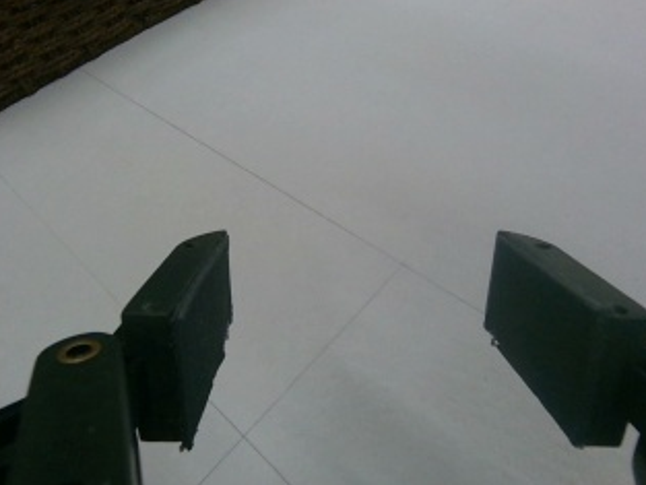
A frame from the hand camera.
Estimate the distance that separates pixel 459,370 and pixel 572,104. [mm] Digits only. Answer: 164
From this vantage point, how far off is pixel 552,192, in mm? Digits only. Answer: 203
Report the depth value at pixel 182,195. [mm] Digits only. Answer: 235
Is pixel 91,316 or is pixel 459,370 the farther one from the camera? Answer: pixel 91,316
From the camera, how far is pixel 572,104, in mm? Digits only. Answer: 237
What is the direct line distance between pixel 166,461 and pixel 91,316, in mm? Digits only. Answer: 76
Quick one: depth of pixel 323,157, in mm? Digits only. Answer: 237
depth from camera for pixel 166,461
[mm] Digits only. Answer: 155
